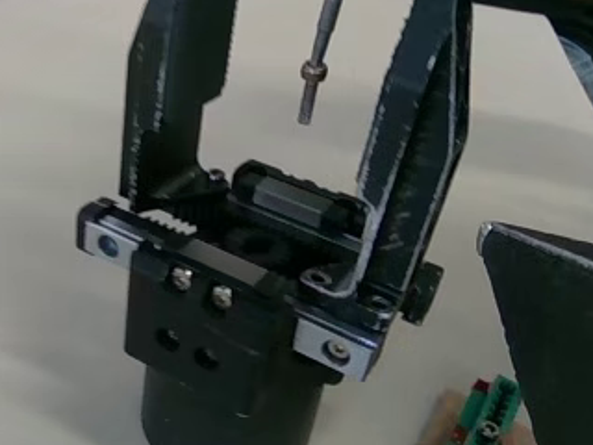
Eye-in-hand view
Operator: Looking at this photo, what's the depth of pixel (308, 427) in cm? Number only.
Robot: 18.8
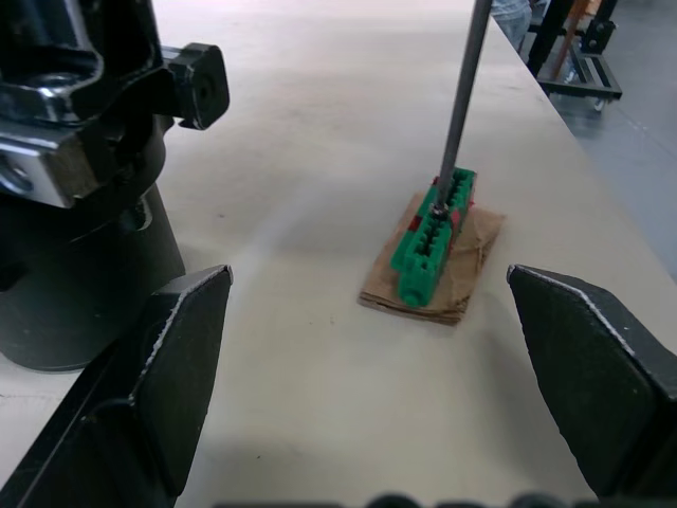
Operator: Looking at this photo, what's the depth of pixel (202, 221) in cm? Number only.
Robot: 13.1
